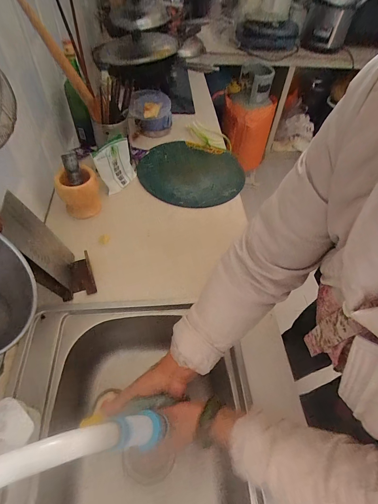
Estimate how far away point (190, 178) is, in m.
0.863
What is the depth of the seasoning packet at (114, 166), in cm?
78.1
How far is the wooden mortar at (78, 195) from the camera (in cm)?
70.2
